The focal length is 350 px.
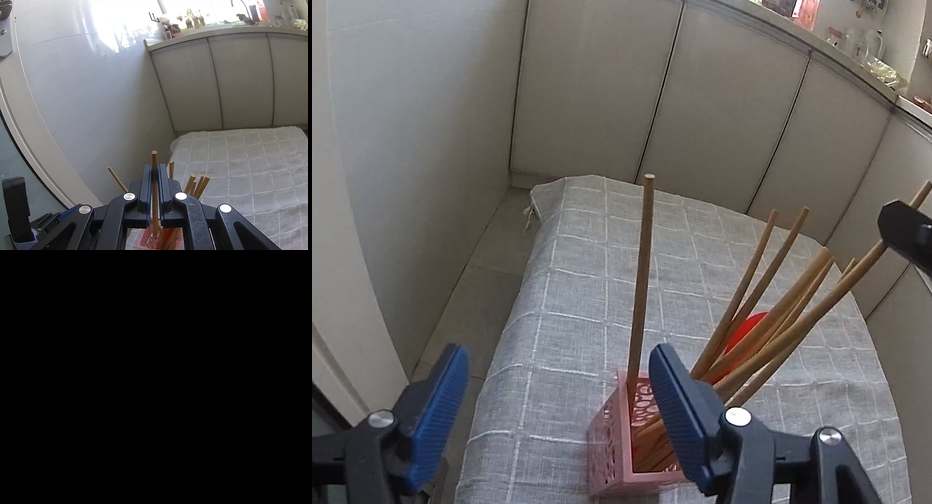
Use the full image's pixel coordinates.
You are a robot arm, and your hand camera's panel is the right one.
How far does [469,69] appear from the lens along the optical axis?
49.1 cm

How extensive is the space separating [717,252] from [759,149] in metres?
0.608

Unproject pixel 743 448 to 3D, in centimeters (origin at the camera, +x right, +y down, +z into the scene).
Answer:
(2.9, 4.3, 6.5)

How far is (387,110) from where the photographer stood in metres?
0.298

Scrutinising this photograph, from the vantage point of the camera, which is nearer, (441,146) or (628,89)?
(441,146)

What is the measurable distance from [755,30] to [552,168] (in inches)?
28.35

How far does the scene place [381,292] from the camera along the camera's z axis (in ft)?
1.241

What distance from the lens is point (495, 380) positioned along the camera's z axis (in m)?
0.290

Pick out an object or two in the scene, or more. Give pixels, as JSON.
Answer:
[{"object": "pink holder", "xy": [632, 457]}]

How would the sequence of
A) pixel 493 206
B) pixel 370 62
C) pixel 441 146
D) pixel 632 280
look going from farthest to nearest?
pixel 493 206 → pixel 441 146 → pixel 632 280 → pixel 370 62

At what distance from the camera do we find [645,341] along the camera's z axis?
362 millimetres

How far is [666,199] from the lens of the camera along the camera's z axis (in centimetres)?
60.6

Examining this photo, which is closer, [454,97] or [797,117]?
[454,97]

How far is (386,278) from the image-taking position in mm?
390

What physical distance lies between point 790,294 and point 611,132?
2.705 ft

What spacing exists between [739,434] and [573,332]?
0.283m

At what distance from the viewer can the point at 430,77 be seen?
14.55 inches

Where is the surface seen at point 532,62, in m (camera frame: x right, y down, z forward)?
(-0.209, -0.492, 0.770)
